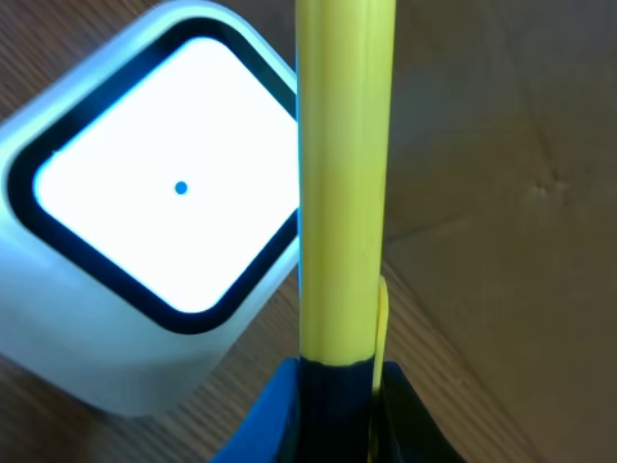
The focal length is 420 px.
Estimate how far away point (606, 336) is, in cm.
24.4
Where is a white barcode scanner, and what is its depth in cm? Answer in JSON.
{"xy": [120, 199], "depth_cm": 11.8}
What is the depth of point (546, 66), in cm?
17.4
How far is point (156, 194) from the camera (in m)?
0.123
